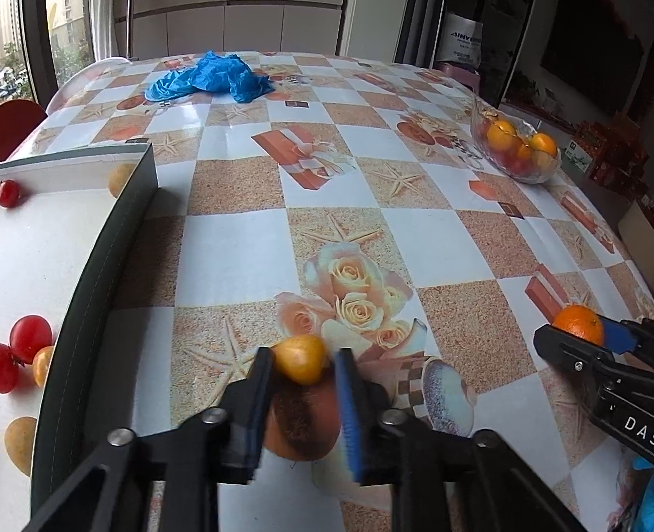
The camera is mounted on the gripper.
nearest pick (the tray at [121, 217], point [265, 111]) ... The tray at [121, 217]
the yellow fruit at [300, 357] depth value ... 4.5 inches
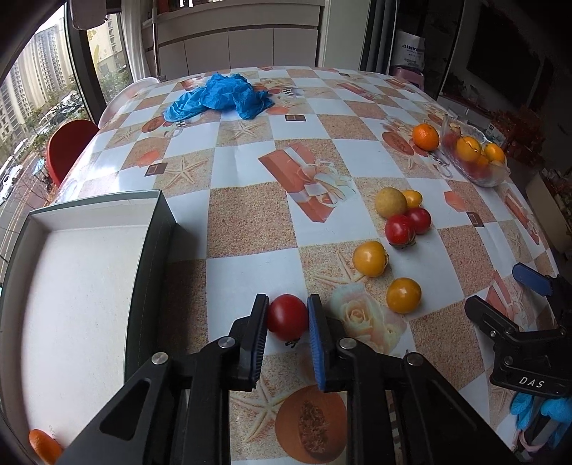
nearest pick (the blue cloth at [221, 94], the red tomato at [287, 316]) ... The red tomato
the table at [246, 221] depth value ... 6.3 inches
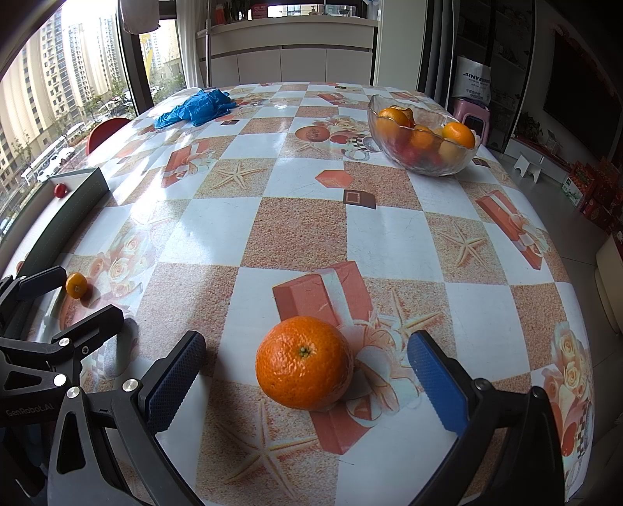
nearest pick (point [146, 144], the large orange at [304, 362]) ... The large orange at [304, 362]
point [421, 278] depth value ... 5.3 inches
